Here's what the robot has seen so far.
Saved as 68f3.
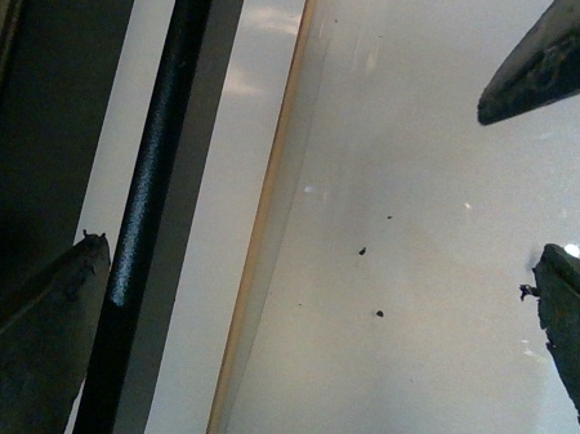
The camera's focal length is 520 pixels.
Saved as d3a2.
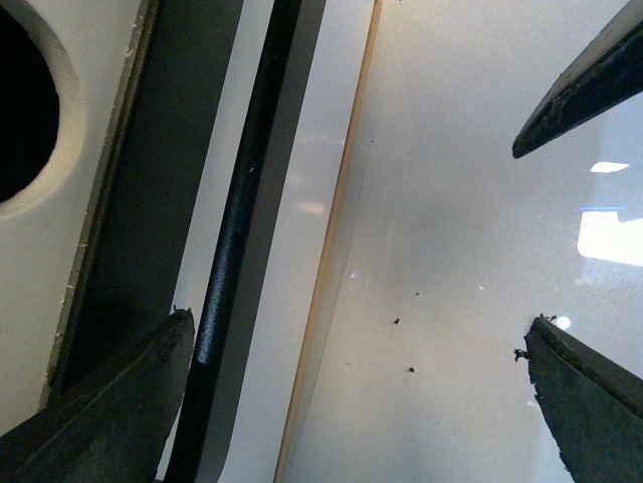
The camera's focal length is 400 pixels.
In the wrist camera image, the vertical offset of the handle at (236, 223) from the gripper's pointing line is 0.031 meters up.
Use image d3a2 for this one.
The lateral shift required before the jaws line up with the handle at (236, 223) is 0.027 meters left.
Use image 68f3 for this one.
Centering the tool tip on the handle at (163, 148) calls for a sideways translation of 0.026 meters left.
